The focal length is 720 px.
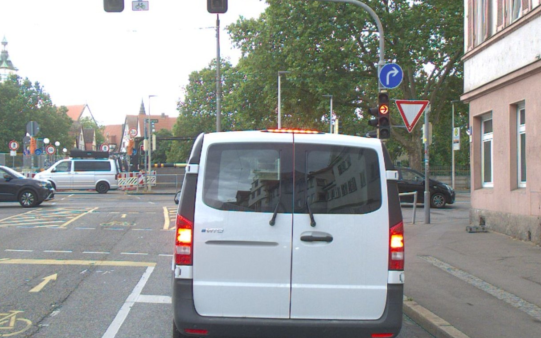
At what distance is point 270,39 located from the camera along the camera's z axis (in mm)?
43266

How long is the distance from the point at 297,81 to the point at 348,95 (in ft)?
28.6

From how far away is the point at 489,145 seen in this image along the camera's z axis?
1917 cm

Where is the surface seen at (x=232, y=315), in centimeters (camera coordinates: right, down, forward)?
(-29, 105, 539)

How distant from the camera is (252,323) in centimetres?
537

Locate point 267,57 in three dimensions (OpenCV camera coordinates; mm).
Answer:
(-197, -6425, 43681)

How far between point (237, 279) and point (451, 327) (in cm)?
274

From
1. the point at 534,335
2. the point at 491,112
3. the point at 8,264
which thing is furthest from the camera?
the point at 491,112

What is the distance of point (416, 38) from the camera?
44031 millimetres

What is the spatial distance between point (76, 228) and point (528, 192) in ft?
34.7

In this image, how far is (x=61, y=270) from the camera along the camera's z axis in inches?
431

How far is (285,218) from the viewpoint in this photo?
5.43 metres

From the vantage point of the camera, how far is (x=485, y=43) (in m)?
17.8

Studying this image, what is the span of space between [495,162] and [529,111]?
8.00 ft

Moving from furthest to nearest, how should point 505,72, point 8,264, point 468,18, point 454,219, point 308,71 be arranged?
point 308,71
point 454,219
point 468,18
point 505,72
point 8,264

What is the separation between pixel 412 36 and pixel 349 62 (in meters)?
4.50

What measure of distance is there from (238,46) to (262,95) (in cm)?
545

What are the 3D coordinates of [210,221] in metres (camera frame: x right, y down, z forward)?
(-0.46, 0.38, 5.43)

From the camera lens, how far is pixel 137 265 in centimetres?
1168

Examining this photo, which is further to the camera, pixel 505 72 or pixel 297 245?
pixel 505 72

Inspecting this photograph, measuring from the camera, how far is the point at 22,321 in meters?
7.34

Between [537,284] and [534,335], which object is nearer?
[534,335]

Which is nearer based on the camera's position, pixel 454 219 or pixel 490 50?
pixel 490 50
